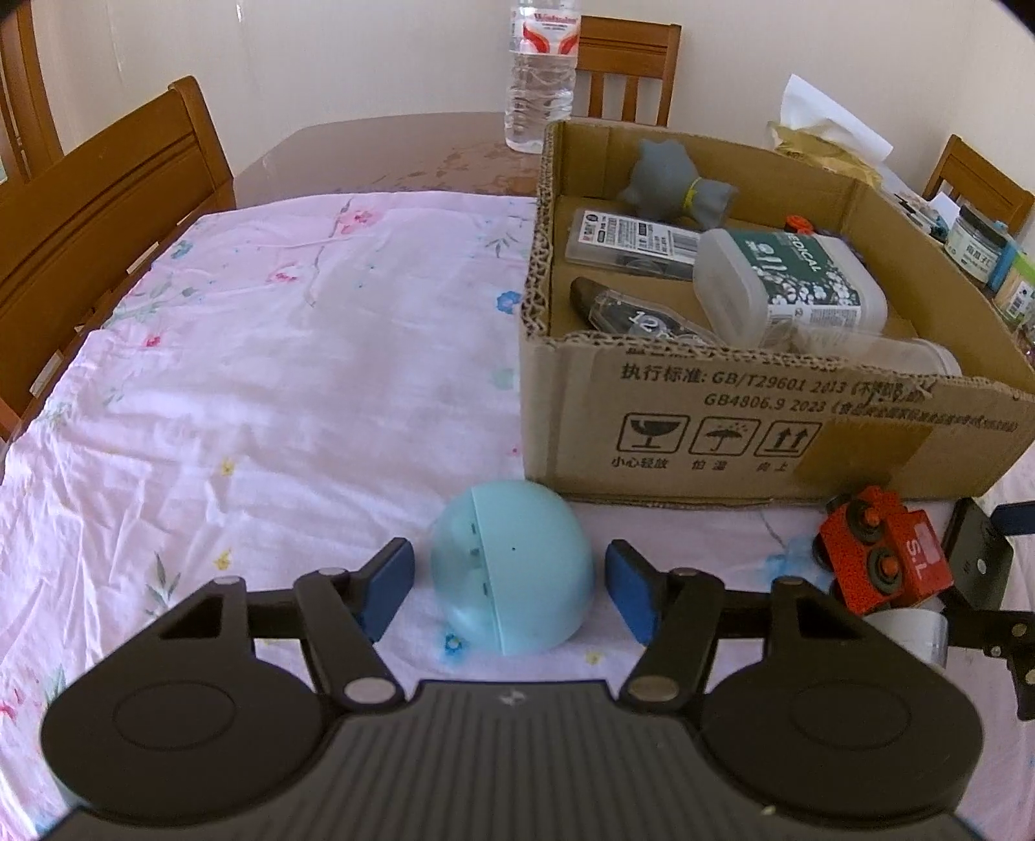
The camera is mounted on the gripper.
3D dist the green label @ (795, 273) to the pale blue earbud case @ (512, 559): 17.1 cm
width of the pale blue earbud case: 4.7 cm
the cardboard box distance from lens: 13.8 cm
